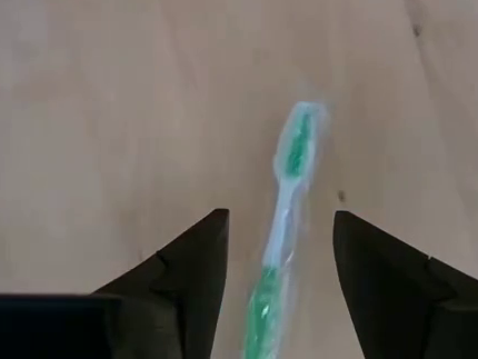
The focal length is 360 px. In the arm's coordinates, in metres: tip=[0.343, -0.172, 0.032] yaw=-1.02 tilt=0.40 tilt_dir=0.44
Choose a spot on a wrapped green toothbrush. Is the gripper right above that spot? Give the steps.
Wrapped green toothbrush: at (285, 199)
Spot straight below the gripper: (268, 213)
Offset right in the picture: about 0.007 m
Offset up in the picture: about 0.006 m
Picture right, in the arm's axes = (cos(yaw), sin(yaw)) = (cos(-1.02), sin(-1.02)) = (0.523, -0.852)
Picture up, in the arm's axes = (-sin(yaw), cos(yaw)) = (0.852, 0.523)
Move = offset right * picture right + offset up * picture up = 0.007 * (0.523, -0.852) + 0.006 * (0.852, 0.523) = (0.009, -0.003) m
New position = tip + move = (0.343, -0.172) + (0.009, -0.003) = (0.352, -0.175) m
Distance to move = sqrt(0.009^2 + (-0.003)^2) = 0.009 m
Lined up (within 0.02 m)? 0.009 < 0.02, so yes
